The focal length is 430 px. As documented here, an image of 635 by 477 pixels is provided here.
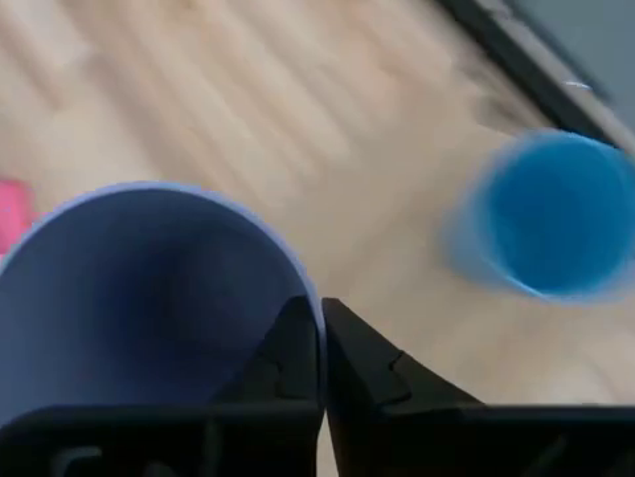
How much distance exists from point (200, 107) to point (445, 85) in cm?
21.0

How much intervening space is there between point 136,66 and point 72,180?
116 mm

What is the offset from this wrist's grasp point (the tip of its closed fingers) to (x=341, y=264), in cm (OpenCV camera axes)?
(1.5, -0.1, 19.4)

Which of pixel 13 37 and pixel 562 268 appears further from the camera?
pixel 13 37

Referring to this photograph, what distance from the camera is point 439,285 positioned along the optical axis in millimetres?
301

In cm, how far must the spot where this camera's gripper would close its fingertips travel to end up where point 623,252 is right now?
17.4

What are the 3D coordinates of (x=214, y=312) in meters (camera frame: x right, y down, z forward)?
(-0.045, 0.032, 0.185)

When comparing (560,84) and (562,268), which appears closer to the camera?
(562,268)

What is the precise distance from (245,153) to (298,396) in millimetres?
320

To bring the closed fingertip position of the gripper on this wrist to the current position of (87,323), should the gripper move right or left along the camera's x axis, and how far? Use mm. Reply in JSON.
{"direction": "left", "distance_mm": 72}

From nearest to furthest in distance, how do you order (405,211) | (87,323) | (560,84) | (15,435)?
(15,435) < (87,323) < (405,211) < (560,84)

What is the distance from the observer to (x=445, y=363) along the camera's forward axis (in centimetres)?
29.4

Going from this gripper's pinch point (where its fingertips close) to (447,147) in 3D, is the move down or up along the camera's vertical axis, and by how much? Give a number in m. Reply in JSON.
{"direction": "up", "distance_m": 0.085}

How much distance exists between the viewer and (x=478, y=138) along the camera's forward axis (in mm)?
321

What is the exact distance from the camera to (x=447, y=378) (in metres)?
0.29

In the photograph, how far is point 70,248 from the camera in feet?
0.35

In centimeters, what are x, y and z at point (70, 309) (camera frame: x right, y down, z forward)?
(-7.1, 2.0, 11.8)

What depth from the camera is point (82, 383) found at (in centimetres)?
11.6

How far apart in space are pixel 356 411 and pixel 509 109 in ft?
1.18

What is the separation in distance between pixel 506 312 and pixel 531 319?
0.056ft

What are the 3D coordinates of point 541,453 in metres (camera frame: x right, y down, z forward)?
(0.019, 0.019, 0.038)

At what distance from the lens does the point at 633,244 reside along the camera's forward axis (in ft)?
0.68

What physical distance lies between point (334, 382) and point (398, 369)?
2.0 cm

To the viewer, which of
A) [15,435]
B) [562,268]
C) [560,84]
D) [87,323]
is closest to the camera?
[15,435]

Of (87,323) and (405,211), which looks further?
(405,211)

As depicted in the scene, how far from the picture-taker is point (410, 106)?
0.37 meters

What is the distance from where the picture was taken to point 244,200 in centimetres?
35.4
